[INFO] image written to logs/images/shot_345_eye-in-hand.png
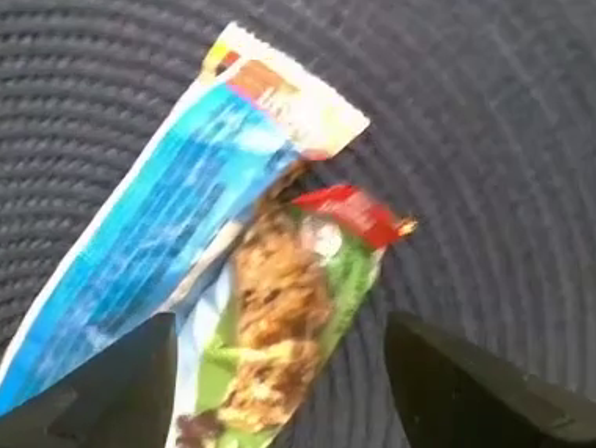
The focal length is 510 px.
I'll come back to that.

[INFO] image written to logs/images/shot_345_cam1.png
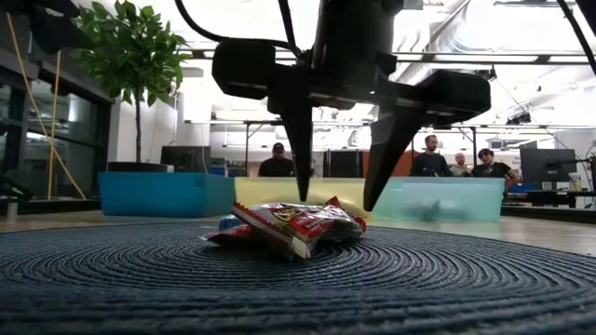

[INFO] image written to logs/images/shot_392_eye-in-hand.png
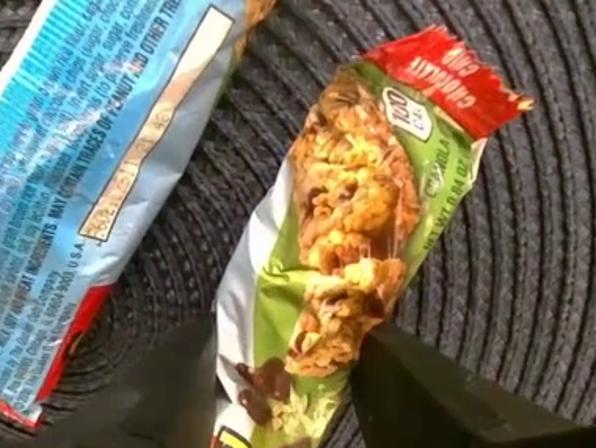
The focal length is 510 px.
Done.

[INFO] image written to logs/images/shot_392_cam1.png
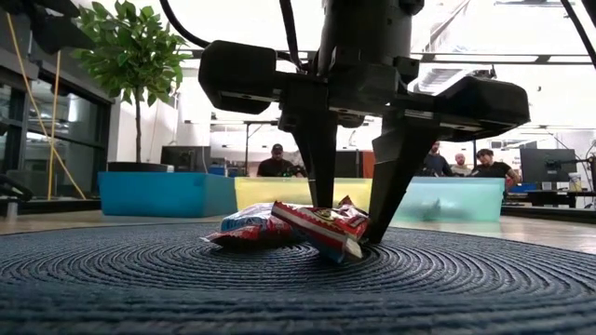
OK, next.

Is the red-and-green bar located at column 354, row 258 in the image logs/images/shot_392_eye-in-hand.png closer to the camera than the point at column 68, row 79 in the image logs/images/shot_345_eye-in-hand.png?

yes

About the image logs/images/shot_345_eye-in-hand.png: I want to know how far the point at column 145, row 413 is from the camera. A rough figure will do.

approx. 76 mm

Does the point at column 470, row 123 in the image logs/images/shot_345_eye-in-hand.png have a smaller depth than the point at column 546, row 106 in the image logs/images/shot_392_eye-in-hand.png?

no

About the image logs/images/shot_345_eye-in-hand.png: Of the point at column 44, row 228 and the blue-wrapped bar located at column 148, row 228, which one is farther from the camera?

the point at column 44, row 228

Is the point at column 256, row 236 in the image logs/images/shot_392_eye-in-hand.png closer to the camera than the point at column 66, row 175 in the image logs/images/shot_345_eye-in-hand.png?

yes

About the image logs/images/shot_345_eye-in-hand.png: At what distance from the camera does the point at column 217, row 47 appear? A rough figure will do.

approx. 123 mm

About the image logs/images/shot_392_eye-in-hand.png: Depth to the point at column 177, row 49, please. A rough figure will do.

approx. 82 mm

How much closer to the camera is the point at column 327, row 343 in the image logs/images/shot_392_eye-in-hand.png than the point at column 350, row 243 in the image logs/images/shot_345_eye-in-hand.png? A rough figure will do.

27 mm

